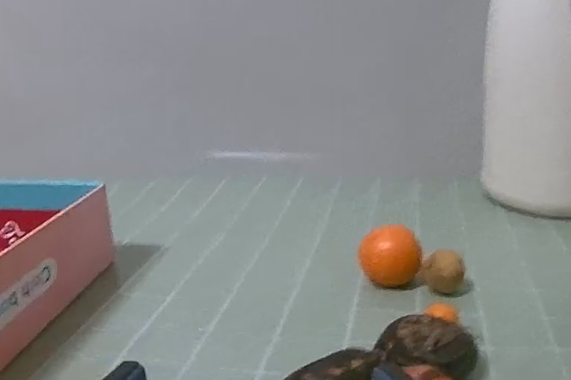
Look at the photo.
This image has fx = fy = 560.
If detections are sorted by top-left-origin y in descending order, which comes first, the small orange fruit at x=388, y=254 or the white jug?
the small orange fruit

Measuring horizontal pixel position from the image's left edge, is the white jug farther from that edge than the small orange fruit at x=388, y=254?
yes

Which side of the white jug is the small orange fruit at x=388, y=254 on, right or left?
left

If a label said the small orange fruit at x=388, y=254 is shorter than the white jug, would the label be inaccurate?
no

If you spun the picture half a turn, which of the white jug or the small orange fruit at x=388, y=254 would sit higher in the frame?
the small orange fruit

